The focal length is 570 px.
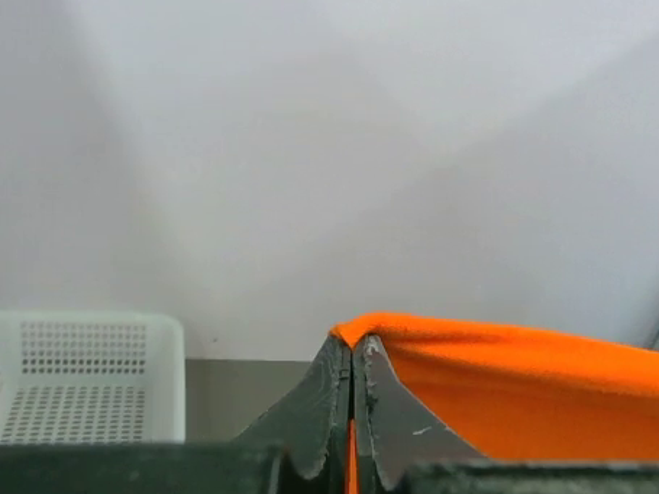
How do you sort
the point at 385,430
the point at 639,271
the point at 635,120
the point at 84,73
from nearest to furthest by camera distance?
the point at 385,430, the point at 84,73, the point at 635,120, the point at 639,271

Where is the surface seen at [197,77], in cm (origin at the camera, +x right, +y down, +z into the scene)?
(-16.1, -20.7, 70.8)

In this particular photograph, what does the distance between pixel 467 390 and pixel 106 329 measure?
744 mm

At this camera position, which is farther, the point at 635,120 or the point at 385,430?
the point at 635,120

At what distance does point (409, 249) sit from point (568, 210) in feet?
0.893

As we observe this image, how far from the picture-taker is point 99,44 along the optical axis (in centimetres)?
67.0

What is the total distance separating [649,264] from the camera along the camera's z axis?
1002 mm

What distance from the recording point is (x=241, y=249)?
839mm

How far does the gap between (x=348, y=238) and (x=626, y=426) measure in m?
0.690

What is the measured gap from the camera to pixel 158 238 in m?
0.806

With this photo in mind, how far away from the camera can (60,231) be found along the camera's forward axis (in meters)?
0.775

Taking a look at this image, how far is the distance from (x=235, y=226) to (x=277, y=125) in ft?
0.525

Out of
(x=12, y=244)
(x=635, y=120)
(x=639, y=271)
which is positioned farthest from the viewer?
(x=639, y=271)

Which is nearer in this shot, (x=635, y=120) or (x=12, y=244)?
(x=12, y=244)

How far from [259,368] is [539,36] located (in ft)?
2.119

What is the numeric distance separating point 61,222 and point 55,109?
0.154 m

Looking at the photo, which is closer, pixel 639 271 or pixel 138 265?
pixel 138 265

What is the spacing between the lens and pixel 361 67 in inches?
28.99

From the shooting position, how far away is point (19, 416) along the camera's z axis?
2.465 ft

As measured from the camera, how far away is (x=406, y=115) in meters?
0.779

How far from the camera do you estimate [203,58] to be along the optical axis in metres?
0.698

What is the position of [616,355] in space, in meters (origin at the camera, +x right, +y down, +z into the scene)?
(0.093, 0.035, 0.179)

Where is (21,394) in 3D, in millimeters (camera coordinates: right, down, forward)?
(-428, 205, 784)
